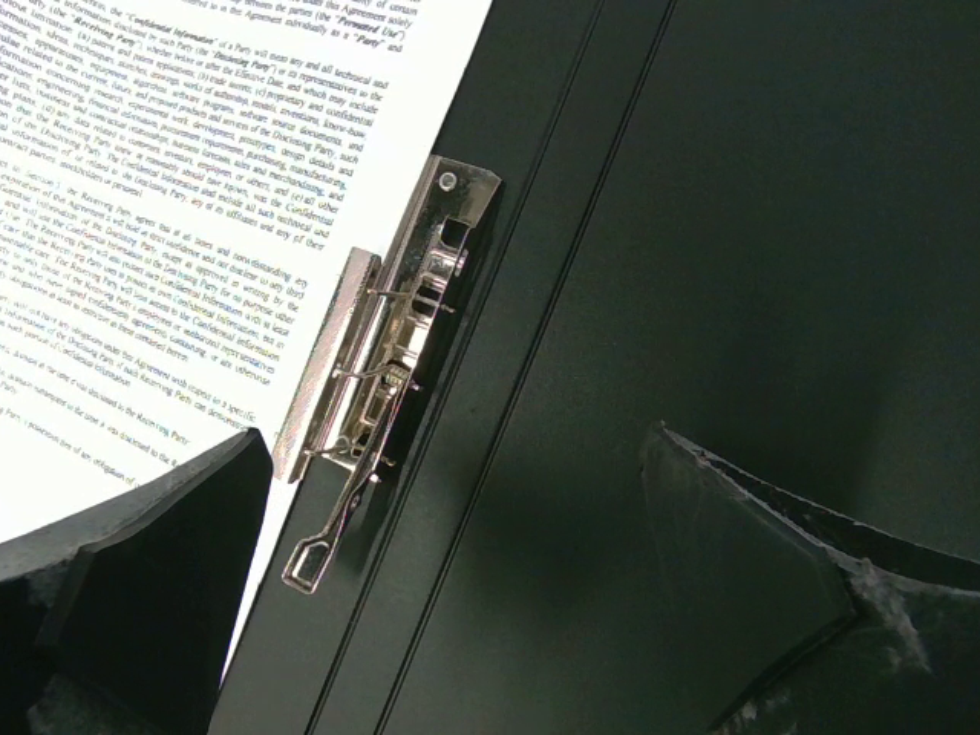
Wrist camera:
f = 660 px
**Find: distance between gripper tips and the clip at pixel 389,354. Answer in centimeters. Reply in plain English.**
Around 5.4 centimeters to the clip at pixel 389,354.

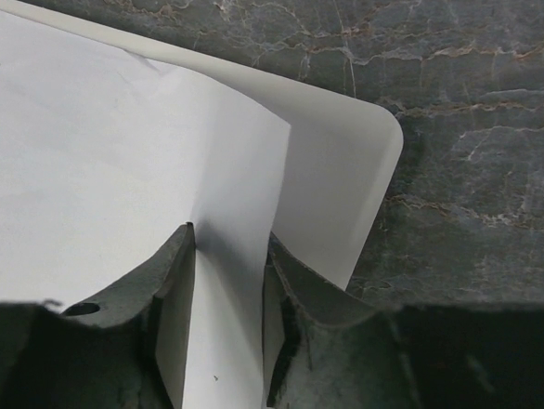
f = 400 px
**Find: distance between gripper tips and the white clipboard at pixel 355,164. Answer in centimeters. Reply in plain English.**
Around 6.0 centimeters to the white clipboard at pixel 355,164.

